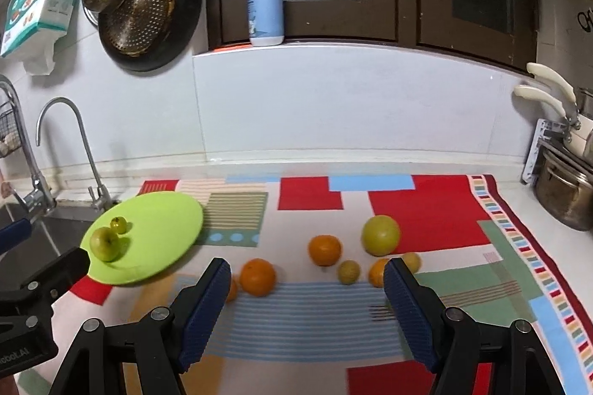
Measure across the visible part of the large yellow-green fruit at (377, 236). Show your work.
True span: about 4.8 cm
Edges: (361, 236), (400, 236)
Apparent span = 400 - 361 = 39 px
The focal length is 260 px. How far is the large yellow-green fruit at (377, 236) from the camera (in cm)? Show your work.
Depth = focal length * true span / apparent span = 260 * 4.8 / 39 = 32.0 cm
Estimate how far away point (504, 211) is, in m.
0.38
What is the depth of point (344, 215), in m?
0.40
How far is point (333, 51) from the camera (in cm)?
37.9
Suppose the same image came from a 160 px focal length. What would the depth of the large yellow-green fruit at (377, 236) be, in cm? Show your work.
Depth = focal length * true span / apparent span = 160 * 4.8 / 39 = 19.7 cm
